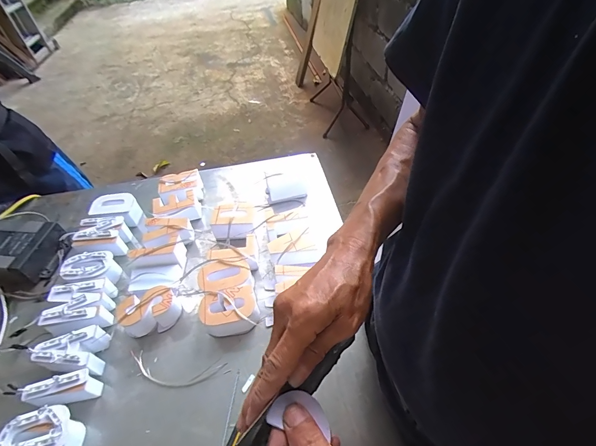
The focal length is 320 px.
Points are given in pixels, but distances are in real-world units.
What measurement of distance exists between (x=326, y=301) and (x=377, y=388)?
0.903ft

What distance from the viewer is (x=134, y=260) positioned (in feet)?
1.845

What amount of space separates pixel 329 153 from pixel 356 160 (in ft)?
0.631

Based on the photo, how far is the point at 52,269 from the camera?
60.7 cm

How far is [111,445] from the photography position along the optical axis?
1.380ft

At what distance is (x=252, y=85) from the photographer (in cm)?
271.9

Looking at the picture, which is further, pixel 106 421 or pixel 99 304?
pixel 99 304

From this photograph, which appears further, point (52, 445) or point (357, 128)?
point (357, 128)

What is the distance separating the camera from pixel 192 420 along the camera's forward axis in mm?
433

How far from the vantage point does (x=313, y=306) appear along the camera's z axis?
24.8 centimetres

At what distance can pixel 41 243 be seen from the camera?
1.946 feet

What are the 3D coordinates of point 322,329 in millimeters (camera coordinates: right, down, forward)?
(19, 83, 250)

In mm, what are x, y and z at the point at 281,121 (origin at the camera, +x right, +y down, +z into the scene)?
(-123, -735, 2337)

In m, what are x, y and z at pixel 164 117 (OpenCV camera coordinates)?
(-0.975, -0.773, 2.365)

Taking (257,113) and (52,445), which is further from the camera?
(257,113)

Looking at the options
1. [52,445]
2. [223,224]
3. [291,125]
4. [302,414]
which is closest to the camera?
[302,414]

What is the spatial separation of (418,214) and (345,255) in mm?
84

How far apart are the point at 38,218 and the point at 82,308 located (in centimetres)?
27.1

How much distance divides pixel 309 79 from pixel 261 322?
2610mm

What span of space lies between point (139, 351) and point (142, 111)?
237.5 centimetres

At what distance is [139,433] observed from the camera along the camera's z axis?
1.397ft

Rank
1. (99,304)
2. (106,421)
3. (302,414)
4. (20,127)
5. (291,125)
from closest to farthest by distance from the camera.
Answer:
1. (302,414)
2. (106,421)
3. (99,304)
4. (20,127)
5. (291,125)

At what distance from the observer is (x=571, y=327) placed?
25.5 cm
